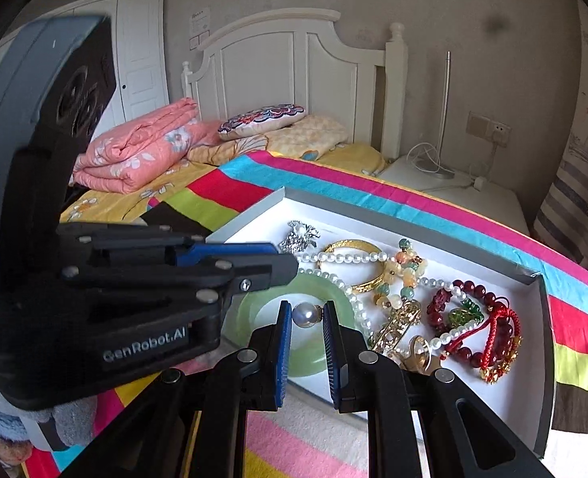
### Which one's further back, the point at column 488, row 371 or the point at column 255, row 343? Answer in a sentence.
Depth comparison of the point at column 488, row 371 and the point at column 255, row 343: the farther is the point at column 488, row 371.

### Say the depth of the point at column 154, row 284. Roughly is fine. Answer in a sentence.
The point at column 154, row 284 has a depth from the camera of 7 centimeters.

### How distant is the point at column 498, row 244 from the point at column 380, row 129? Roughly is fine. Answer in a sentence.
The Euclidean distance from the point at column 380, row 129 to the point at column 498, row 244 measures 82 centimeters.

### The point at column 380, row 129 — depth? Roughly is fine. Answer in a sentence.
From the viewpoint of this photo, the point at column 380, row 129 is 90 centimeters away.

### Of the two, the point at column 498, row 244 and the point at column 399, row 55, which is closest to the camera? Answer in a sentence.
Between the point at column 498, row 244 and the point at column 399, row 55, the lens is nearest to the point at column 498, row 244.

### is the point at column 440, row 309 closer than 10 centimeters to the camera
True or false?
False

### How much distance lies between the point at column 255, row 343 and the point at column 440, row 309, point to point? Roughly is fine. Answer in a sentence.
The point at column 255, row 343 and the point at column 440, row 309 are 14 centimeters apart.

